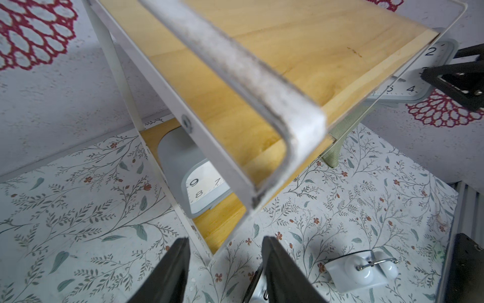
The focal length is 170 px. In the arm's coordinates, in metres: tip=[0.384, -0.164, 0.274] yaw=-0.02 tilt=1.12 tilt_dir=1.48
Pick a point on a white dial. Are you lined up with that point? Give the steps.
White dial: pixel (204, 180)
Where the gripper would land, going straight down: (230, 245)
Gap right in the image ≈ -0.018 m
Gap up in the image ≈ 0.054 m
Image right, in the arm's axes = (cos(yaw), sin(yaw)) = (cos(-0.02), sin(-0.02)) = (1.000, -0.020)
Image up, in the arm's axes = (-sin(yaw), cos(yaw)) = (0.020, 1.000)
Move = gap right × image right + gap up × image up = -0.018 × (1.000, -0.020) + 0.054 × (0.020, 1.000) = (-0.017, 0.054) m
Target = tip + move = (0.384, -0.164) + (-0.017, 0.054) = (0.367, -0.110) m
Distance to move = √((-0.017)² + 0.054²) = 0.057 m
Lined up (within 0.02 m)? 0.057 ≥ 0.02, so no
